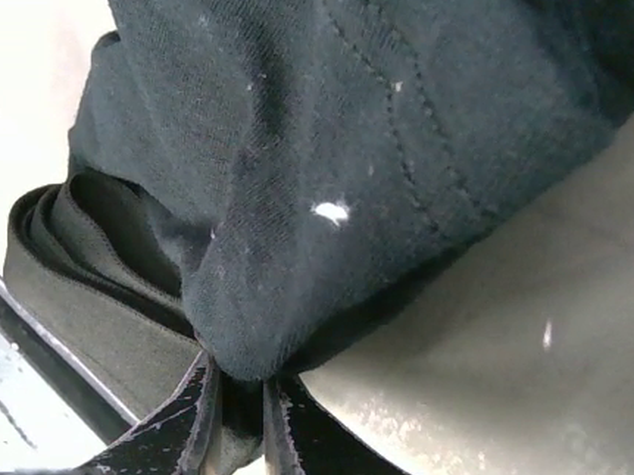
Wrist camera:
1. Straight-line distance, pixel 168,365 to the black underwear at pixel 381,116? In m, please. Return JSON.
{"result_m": 0.09}
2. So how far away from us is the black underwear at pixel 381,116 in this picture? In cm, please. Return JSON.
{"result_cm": 9}
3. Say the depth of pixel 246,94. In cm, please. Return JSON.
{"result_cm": 10}
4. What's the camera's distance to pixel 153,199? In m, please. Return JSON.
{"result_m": 0.14}
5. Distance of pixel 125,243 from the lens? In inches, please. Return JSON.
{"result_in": 6}
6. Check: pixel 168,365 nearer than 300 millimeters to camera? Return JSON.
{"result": true}
